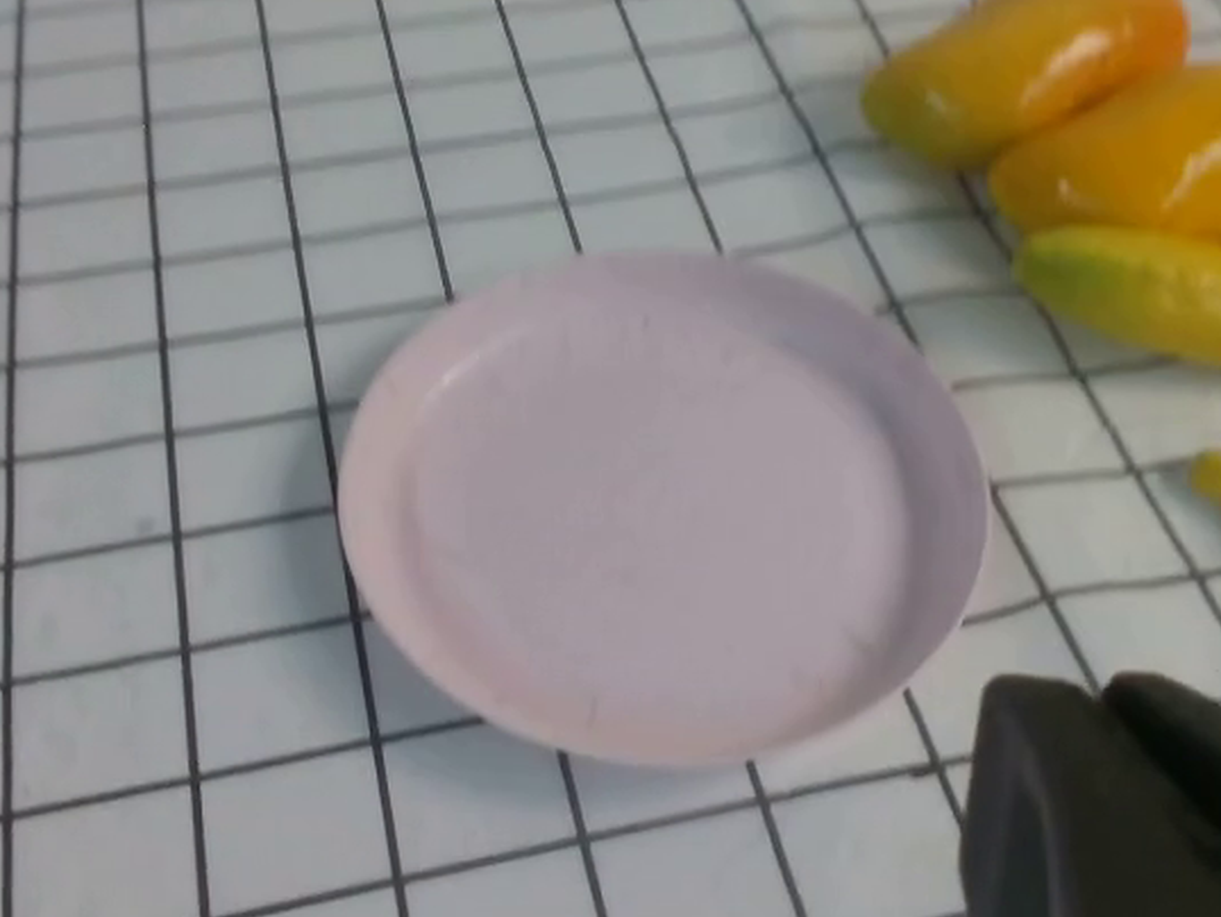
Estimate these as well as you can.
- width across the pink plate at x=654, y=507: 18.3 centimeters.
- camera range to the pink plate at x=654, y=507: 40.3 centimeters.
